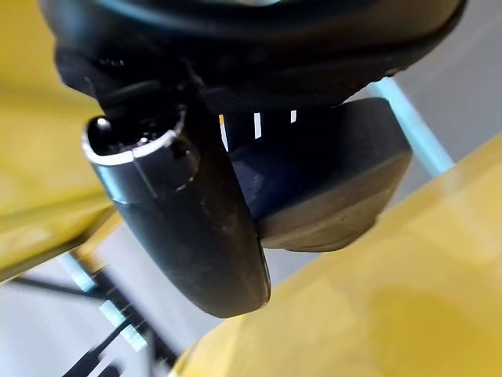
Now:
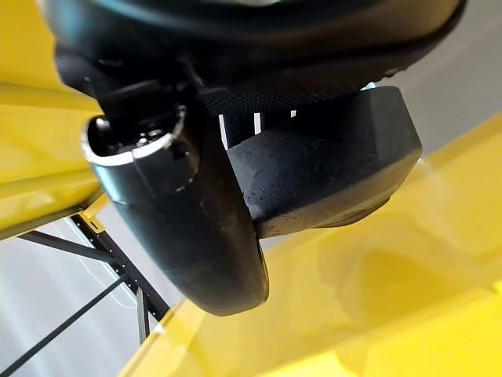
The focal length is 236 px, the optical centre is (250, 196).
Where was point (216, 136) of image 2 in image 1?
on the gripper
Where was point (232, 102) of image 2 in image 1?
on the gripper
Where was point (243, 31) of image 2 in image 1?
on the gripper
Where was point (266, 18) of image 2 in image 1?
on the gripper
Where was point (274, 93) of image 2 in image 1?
on the gripper
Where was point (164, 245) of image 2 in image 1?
on the gripper
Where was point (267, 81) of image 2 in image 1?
on the gripper
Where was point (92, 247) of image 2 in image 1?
[94, 283]
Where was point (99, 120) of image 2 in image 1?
on the gripper
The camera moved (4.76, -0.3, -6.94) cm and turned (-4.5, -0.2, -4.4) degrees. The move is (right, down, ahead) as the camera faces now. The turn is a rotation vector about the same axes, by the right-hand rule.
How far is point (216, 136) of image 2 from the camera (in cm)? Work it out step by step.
Same point in image 1: it moves with the camera, so can't triangulate
Depth ≈ 6.2 cm
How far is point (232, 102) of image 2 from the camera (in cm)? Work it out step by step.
Same point in image 1: it moves with the camera, so can't triangulate
Depth ≈ 5.6 cm
